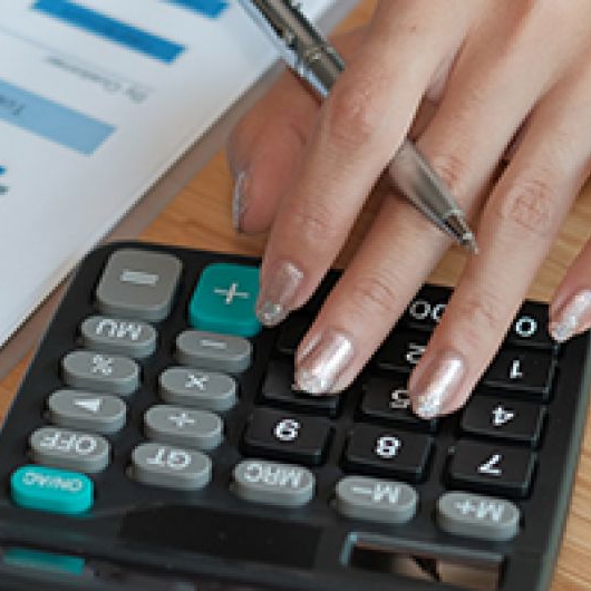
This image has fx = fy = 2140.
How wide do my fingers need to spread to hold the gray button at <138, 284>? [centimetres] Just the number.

1.8

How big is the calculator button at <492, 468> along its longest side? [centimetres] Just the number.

1.5

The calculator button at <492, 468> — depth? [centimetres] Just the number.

39.4

